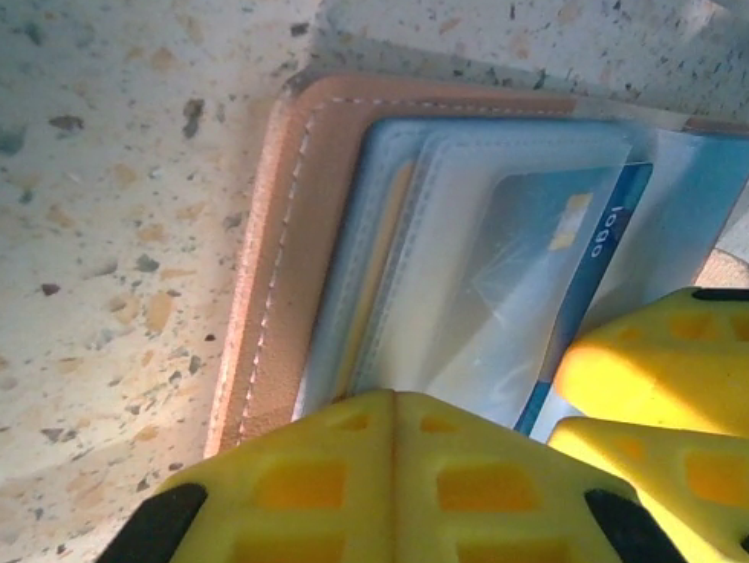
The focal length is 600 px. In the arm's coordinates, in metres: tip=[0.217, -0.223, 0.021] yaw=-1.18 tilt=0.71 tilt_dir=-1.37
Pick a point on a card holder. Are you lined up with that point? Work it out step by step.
Card holder: at (278, 268)
Spot straight below the gripper: (344, 373)
Error right in the image ≈ -0.013 m
Error up in the image ≈ 0.034 m
Image right, in the arm's axes = (cos(yaw), sin(yaw)) = (cos(-1.18), sin(-1.18)) = (0.381, -0.925)
Image up, in the arm's axes = (-sin(yaw), cos(yaw)) = (0.925, 0.381)
Move = error right × image right + error up × image up = -0.013 × (0.381, -0.925) + 0.034 × (0.925, 0.381) = (0.026, 0.025) m
New position = tip + move = (0.217, -0.223) + (0.026, 0.025) = (0.243, -0.198) m
Length of the move = √(0.026² + 0.025²) = 0.036 m
Lined up (within 0.02 m)? 0.036 ≥ 0.02, so no
